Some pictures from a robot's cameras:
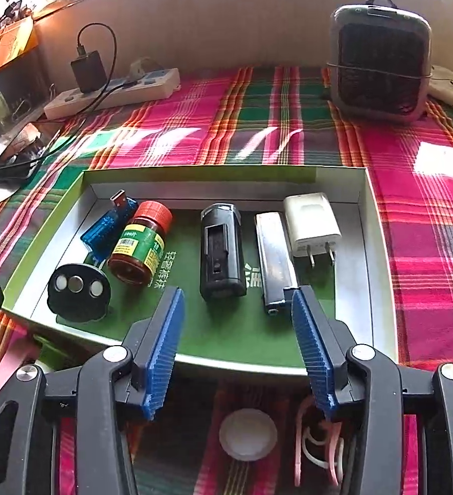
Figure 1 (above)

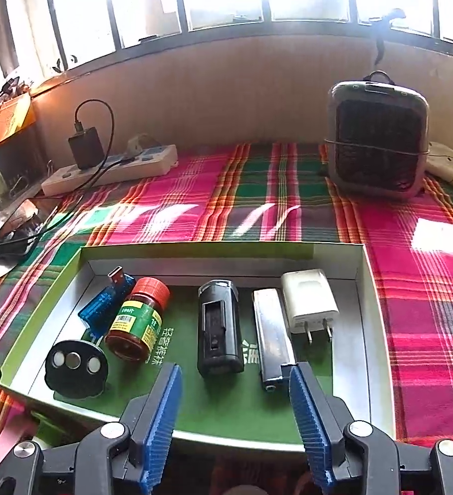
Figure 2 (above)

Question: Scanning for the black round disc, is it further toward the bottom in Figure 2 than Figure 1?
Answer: yes

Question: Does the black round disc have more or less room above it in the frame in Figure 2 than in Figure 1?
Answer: more

